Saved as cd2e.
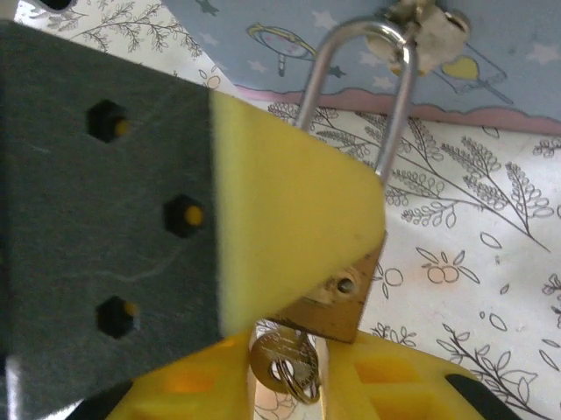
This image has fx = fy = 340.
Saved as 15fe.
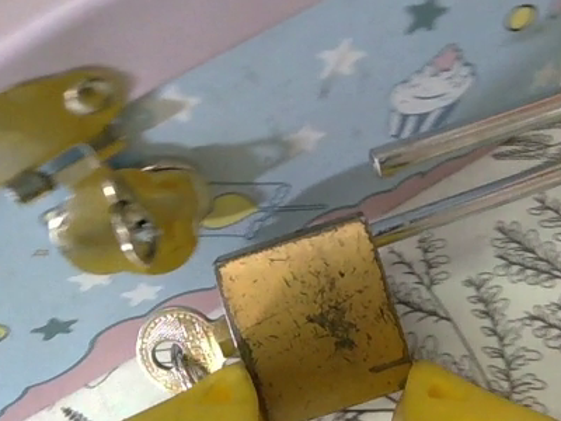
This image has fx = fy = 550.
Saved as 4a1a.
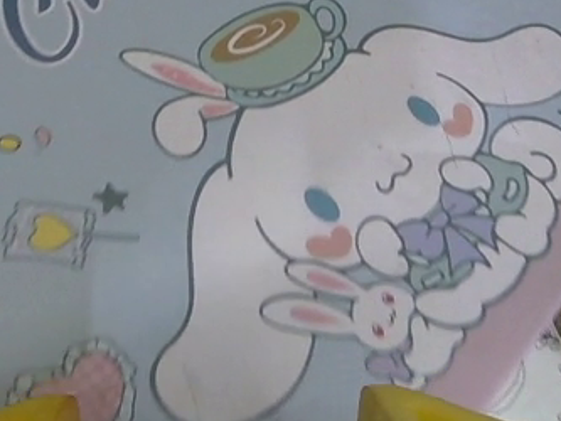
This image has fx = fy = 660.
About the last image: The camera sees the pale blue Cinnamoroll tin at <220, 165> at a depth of 0.126 m.
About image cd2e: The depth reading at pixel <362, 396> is 0.057 m.
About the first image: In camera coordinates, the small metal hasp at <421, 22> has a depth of 0.076 m.
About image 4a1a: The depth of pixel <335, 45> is 0.146 m.
